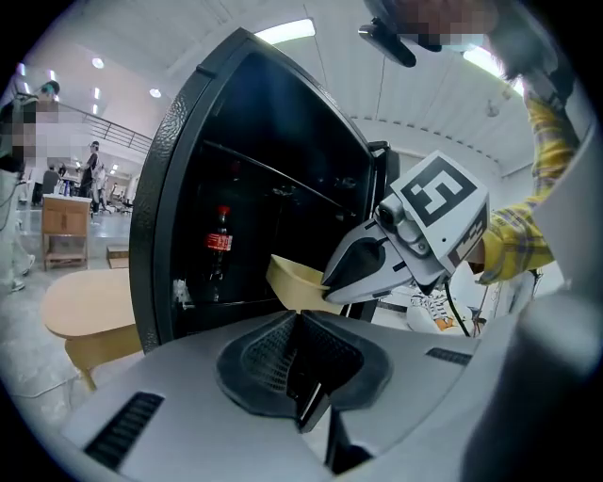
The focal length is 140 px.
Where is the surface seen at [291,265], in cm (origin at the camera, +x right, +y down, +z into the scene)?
(-1.9, 4.8, 28.9)

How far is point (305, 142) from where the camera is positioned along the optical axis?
0.218 m

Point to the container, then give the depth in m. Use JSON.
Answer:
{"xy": [297, 282], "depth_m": 0.177}

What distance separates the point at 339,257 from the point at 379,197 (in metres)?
0.175

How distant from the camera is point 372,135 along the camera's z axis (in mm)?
1952

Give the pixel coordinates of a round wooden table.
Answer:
[86,307]

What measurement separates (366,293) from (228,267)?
0.936ft

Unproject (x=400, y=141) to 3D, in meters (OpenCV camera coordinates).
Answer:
(1.727, -1.730, 1.849)

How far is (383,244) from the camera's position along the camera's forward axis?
0.481 ft

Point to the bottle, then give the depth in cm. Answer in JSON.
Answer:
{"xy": [218, 246], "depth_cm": 25.1}

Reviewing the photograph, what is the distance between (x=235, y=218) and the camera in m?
0.302

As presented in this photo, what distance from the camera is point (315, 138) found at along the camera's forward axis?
0.212 metres

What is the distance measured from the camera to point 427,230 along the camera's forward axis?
0.094m

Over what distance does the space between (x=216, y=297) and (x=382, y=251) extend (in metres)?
0.328

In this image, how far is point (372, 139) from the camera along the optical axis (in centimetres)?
198.1

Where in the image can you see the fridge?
[187, 168]

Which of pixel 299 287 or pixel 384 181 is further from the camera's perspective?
pixel 384 181

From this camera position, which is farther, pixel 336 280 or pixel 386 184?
pixel 386 184

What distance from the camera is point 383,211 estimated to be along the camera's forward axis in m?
0.138

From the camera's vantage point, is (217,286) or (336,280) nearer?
(336,280)

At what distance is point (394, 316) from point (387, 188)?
2057 millimetres
